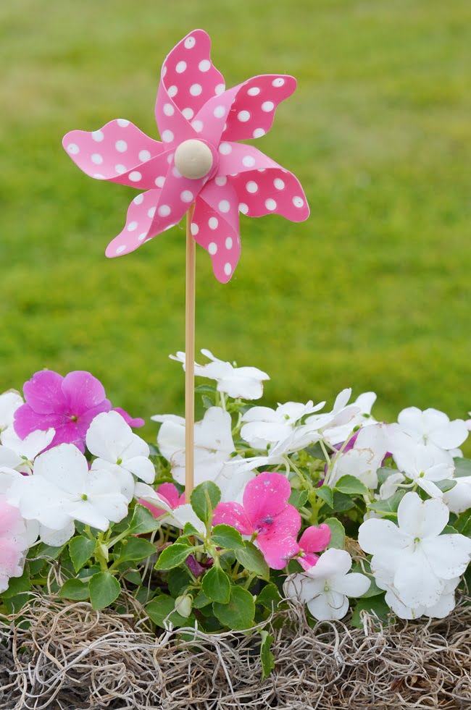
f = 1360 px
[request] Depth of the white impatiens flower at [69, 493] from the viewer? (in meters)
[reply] About 0.611 m.
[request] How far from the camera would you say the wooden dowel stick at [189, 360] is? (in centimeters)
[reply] About 63.8 cm.
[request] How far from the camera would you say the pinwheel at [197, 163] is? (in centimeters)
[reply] About 60.8 cm.
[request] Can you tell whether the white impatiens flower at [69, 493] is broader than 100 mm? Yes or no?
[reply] No.
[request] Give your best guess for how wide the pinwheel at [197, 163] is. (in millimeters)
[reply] About 108 mm.
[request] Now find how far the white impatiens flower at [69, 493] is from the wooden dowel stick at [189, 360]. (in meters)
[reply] About 0.084 m.
